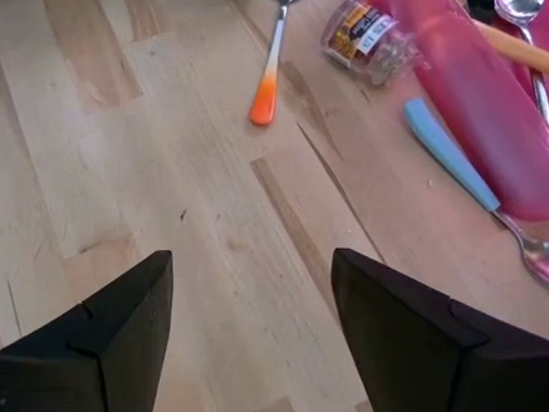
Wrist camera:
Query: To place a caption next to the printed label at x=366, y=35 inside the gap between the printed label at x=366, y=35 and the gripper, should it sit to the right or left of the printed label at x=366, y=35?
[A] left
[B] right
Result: A
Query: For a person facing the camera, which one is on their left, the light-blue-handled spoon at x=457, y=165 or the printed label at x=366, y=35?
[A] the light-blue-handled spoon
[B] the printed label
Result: A
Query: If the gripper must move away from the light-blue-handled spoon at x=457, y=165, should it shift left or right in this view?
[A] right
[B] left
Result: B
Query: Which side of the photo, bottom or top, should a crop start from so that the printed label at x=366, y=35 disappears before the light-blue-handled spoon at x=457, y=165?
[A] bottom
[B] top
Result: B
